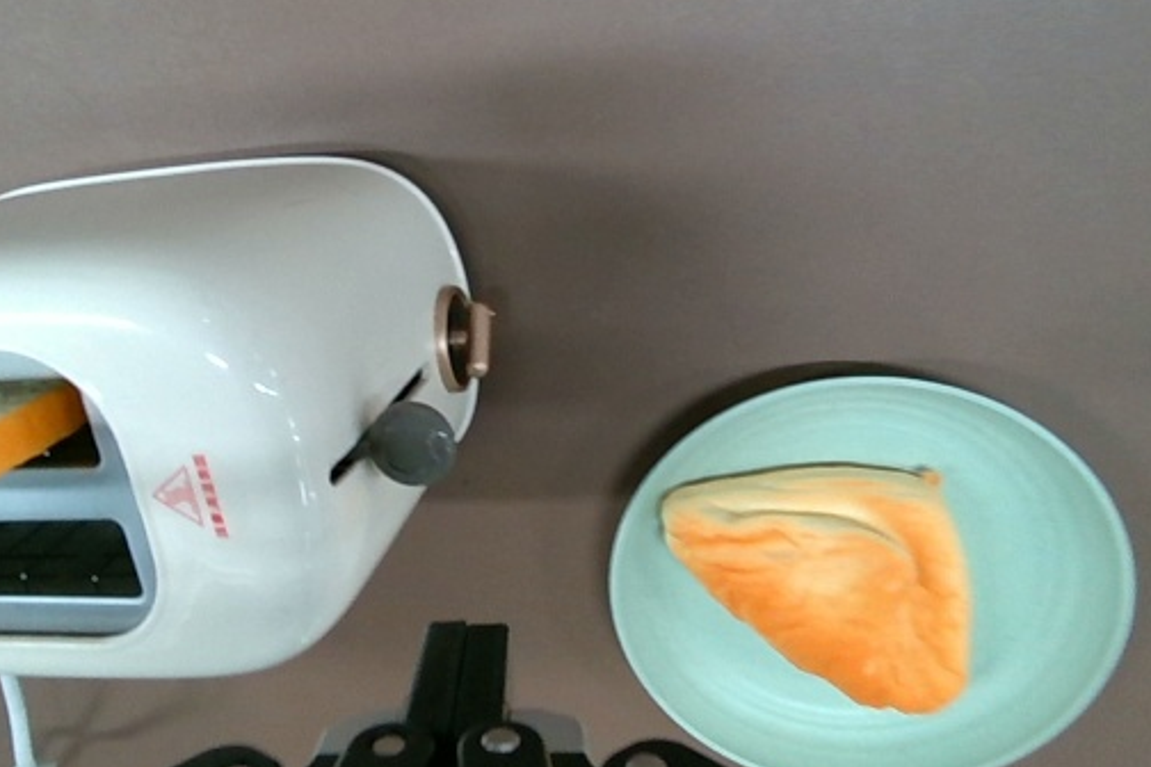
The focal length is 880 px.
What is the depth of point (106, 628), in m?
0.254
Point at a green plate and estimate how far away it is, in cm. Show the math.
Pixel: (1047, 542)
Edges: (610, 584), (1133, 584)
Apparent size = 1133 - 610 = 523 px
Actual size ≈ 20.2 cm
Distance = focal length * actual size / apparent size = 880 * 20.2 / 523 = 34.0 cm
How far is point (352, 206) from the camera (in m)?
0.302
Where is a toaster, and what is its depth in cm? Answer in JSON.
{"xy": [263, 327], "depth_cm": 22.5}
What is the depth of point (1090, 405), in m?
0.333
